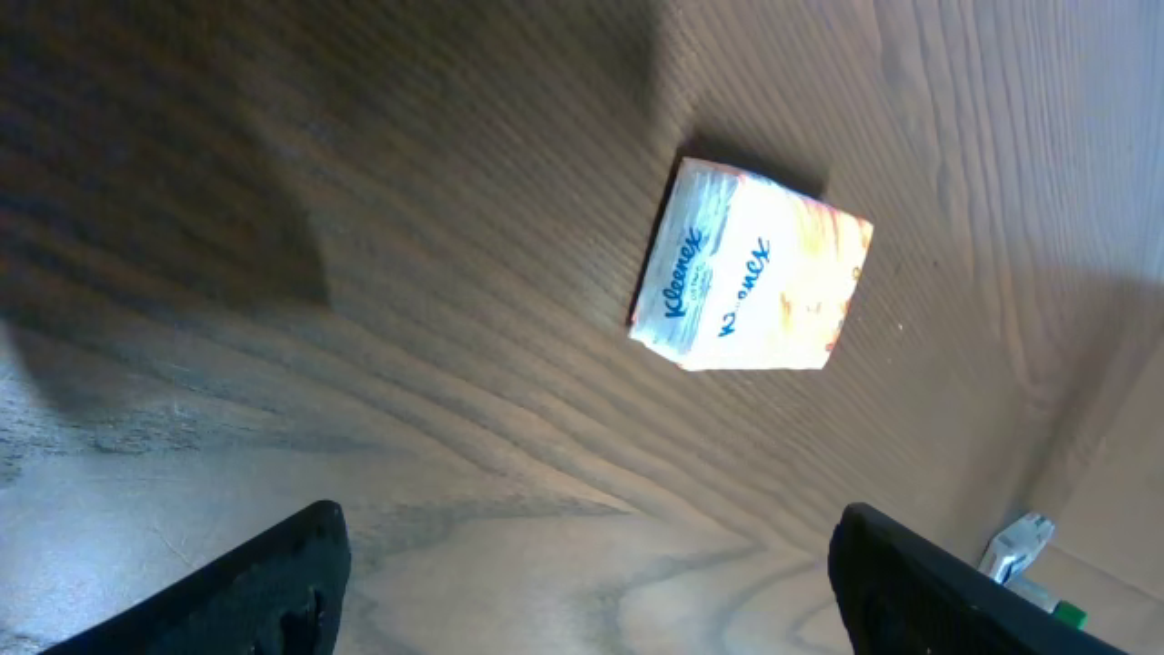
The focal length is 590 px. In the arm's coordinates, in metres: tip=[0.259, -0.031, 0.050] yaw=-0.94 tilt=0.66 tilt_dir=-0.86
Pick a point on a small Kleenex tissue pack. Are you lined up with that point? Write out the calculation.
Small Kleenex tissue pack: pixel (757, 253)
Spot straight below the gripper: (419, 383)
Offset right in the image ~ 0.082 m
Offset up in the image ~ 0.026 m
Image right, in the arm's axes = (cos(yaw), sin(yaw)) = (cos(-0.94), sin(-0.94)) = (0.590, -0.808)
Image up, in the arm's axes = (-sin(yaw), cos(yaw)) = (0.808, 0.590)
Move = offset right * image right + offset up * image up = 0.082 * (0.590, -0.808) + 0.026 * (0.808, 0.590) = (0.069, -0.051) m
New position = tip + move = (0.259, -0.031) + (0.069, -0.051) = (0.328, -0.082) m
Distance to move = sqrt(0.069**2 + (-0.051)**2) = 0.086 m
Lined up (within 0.02 m)? 0.086 >= 0.02, so no
